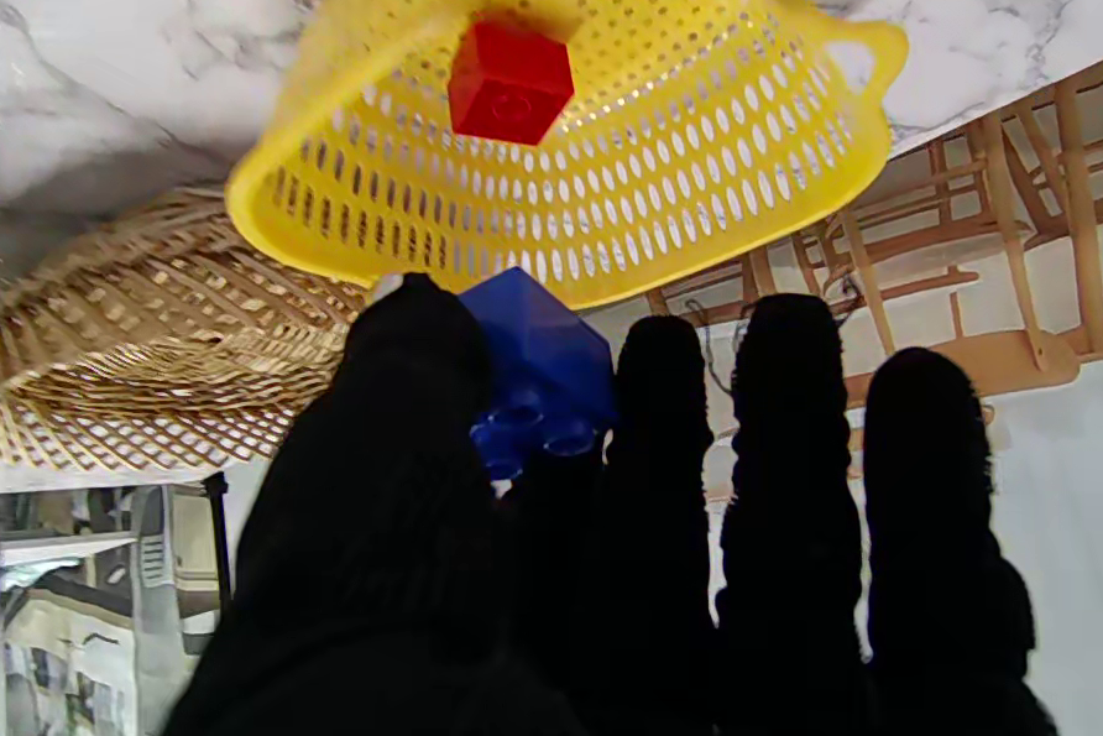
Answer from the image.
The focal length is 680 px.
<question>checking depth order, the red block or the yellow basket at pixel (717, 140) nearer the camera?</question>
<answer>the red block</answer>
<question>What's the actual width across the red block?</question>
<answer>roughly 3.8 cm</answer>
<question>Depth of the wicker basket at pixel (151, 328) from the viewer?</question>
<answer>roughly 23.9 cm</answer>
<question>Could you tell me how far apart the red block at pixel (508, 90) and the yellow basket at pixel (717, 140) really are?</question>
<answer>roughly 8.1 cm</answer>
